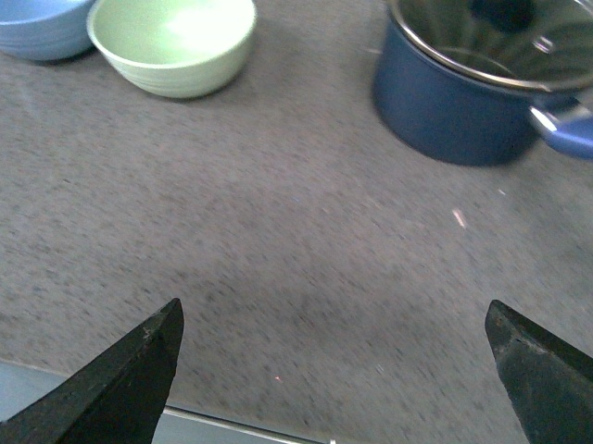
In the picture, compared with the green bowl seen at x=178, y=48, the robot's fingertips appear lower.
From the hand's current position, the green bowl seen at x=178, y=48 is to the left.
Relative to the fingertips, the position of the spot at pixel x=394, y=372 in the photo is lower.
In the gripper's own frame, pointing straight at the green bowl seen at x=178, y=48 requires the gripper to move up.
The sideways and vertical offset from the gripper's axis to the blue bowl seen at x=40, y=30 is 21.7 cm to the left and 5.9 cm up.
